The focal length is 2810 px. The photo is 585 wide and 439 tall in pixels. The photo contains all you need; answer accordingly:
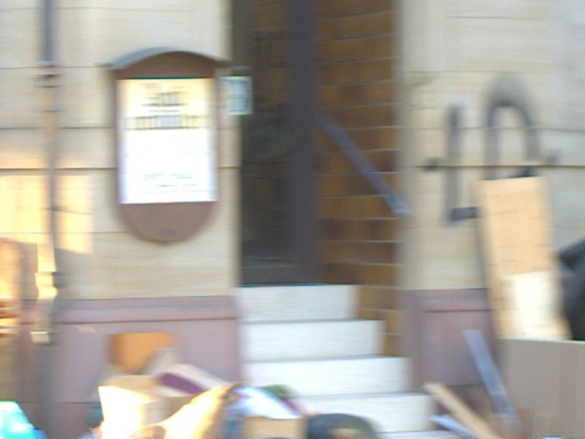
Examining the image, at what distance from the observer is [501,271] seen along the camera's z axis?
49.3 feet

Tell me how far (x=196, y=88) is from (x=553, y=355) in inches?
91.2

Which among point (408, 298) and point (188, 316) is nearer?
point (188, 316)

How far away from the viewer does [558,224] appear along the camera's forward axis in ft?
49.5

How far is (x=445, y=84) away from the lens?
14.9 m

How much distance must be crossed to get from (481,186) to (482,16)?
0.90 m

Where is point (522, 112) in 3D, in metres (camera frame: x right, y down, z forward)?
(1.23, -0.57, 15.22)

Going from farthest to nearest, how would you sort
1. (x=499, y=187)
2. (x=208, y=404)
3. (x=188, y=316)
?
(x=499, y=187), (x=188, y=316), (x=208, y=404)

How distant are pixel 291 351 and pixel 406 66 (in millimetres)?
1652

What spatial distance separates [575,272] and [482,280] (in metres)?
0.51

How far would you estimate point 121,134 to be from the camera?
14.0 m

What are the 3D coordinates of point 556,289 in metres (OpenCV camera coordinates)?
(1.39, 0.37, 14.98)

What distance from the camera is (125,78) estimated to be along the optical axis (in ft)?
45.7

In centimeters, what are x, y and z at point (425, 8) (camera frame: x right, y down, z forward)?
(70, -111, 1496)

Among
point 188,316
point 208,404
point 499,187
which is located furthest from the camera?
point 499,187

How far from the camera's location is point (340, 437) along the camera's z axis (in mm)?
13622

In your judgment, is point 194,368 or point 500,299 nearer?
point 194,368

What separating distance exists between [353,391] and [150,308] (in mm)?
1354

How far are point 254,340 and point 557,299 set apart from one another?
5.79 feet

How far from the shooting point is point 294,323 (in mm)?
15194

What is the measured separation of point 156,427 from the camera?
12993 mm

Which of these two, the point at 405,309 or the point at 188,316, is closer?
the point at 188,316

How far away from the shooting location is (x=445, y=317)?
14.9 m
